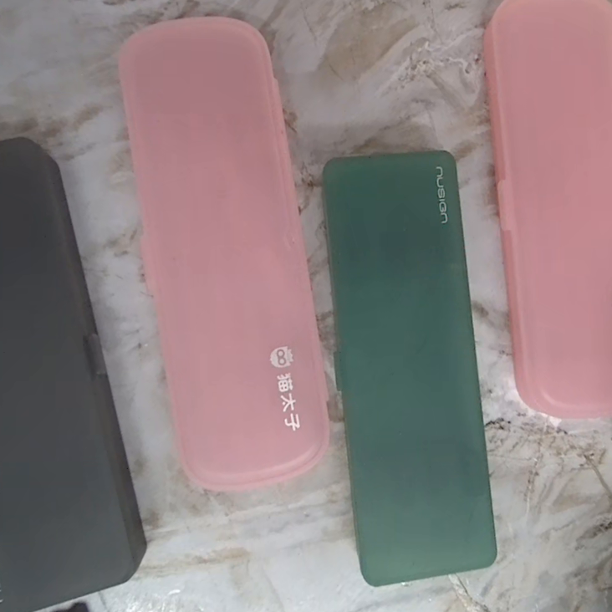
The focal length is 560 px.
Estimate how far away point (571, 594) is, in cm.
30.8
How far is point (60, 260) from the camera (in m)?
0.256
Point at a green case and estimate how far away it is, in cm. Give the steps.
Position in the image: (396, 247)
Endpoints: (335, 374), (475, 359)
Span in pixels = sqrt((475 - 335)**2 + (374 - 359)**2) = 141 px
Actual span ~ 7.0 cm
Distance from the camera = focal length * actual span / span in pixels = 560 * 7.0 / 141 = 27.8 cm
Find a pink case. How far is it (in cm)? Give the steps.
Position in the image: (223, 240)
Endpoints: (187, 18), (260, 485)
Span in pixels = sqrt((260 - 187)**2 + (485 - 18)**2) = 473 px
Actual span ~ 21.7 cm
Distance from the camera = focal length * actual span / span in pixels = 560 * 21.7 / 473 = 25.7 cm
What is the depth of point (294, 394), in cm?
27.4
